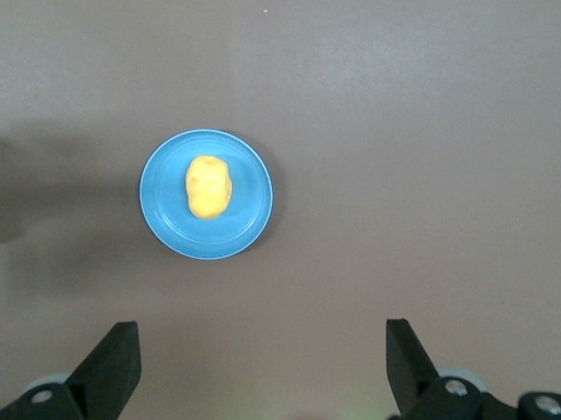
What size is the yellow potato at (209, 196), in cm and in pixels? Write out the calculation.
Real size ≈ 8.8 cm
Edges: (209, 156), (209, 218)
Size in the image = 218 − 156 = 62 px
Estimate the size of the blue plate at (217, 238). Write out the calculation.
Real size ≈ 19.9 cm
Edges: (159, 147), (253, 241)
Size in the image = √((253 − 159)² + (241 − 147)²) = 133 px
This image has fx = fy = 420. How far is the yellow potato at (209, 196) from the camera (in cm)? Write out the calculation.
Distance from the camera = focal length × real size ÷ size in the image = 420 × 8.8 ÷ 62 = 59.6 cm
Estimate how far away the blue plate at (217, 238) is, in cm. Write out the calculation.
Distance from the camera = focal length × real size ÷ size in the image = 420 × 19.9 ÷ 133 = 62.8 cm
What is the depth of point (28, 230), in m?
0.663
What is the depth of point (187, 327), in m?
0.686
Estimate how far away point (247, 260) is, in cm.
66.7
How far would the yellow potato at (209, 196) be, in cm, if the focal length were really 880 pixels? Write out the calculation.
Distance from the camera = focal length × real size ÷ size in the image = 880 × 8.8 ÷ 62 = 124.9 cm
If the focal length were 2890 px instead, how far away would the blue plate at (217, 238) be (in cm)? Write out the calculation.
Distance from the camera = focal length × real size ÷ size in the image = 2890 × 19.9 ÷ 133 = 432.4 cm
